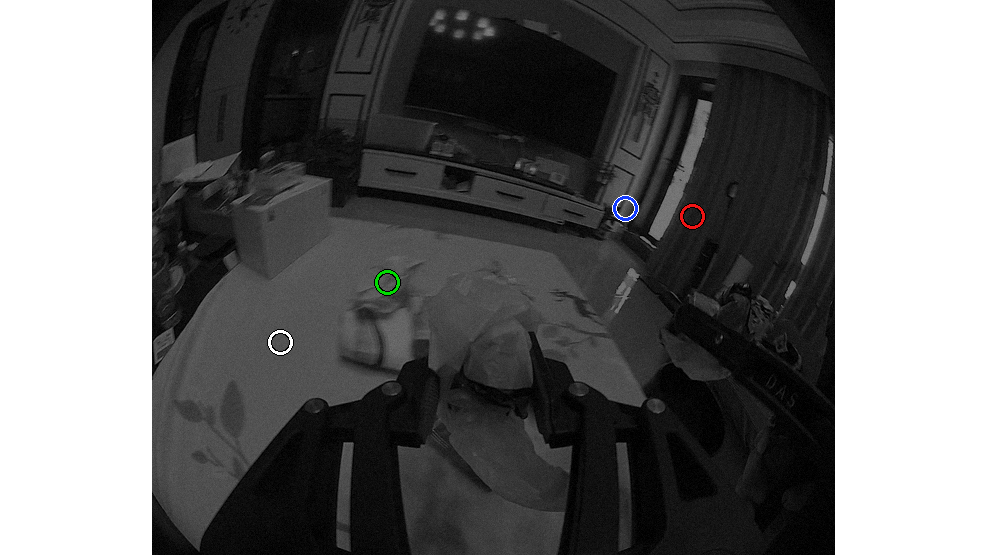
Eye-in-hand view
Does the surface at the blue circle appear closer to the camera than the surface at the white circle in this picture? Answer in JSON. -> {"estimate": false}
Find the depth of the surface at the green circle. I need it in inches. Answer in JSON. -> {"estimate_in": 12.3}
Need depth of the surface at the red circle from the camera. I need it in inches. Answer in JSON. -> {"estimate_in": 67.6}
